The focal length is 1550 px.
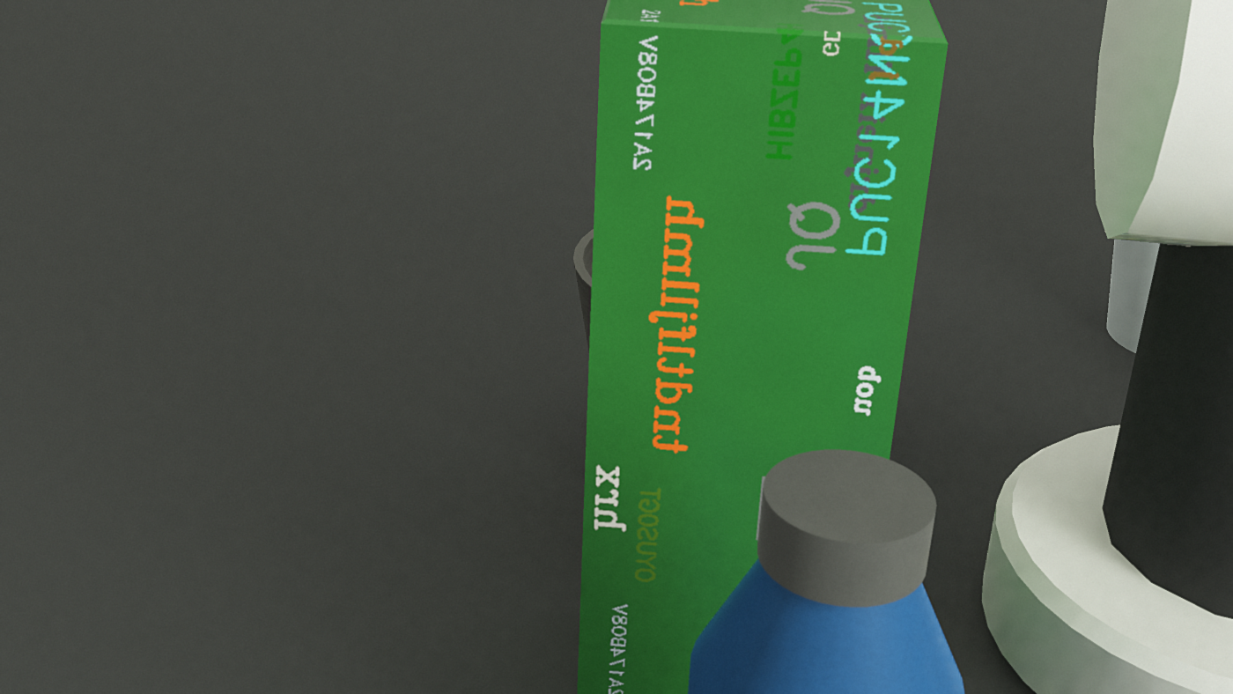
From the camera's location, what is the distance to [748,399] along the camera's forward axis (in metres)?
0.337

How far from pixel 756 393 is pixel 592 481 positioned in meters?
0.043

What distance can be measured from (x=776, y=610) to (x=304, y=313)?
0.380m

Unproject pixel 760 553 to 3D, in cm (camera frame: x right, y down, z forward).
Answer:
(2.5, 3.6, 27.2)

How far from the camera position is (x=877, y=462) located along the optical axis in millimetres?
280

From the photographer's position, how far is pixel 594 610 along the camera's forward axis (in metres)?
0.366

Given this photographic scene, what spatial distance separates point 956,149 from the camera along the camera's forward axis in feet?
2.672

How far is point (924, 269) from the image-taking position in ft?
2.213

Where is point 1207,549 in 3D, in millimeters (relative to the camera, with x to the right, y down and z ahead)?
(152, 52, 397)

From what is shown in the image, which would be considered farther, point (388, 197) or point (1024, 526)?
point (388, 197)

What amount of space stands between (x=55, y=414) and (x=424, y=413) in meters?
0.127

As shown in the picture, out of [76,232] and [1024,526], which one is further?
[76,232]

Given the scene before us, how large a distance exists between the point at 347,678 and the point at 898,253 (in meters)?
0.197

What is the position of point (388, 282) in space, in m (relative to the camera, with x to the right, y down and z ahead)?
(-0.094, -0.027, 0.642)

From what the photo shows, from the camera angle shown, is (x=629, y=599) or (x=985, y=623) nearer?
(x=629, y=599)

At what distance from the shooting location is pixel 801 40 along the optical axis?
300 millimetres

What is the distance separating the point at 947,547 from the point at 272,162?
0.414 meters

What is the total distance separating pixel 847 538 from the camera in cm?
25.8

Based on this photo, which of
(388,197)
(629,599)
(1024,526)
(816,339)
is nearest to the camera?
(816,339)

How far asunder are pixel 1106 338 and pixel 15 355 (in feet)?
1.383

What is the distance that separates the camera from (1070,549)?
42.6cm

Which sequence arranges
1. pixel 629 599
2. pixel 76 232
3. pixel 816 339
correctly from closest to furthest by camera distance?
pixel 816 339
pixel 629 599
pixel 76 232

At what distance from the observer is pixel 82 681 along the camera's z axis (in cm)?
41.4
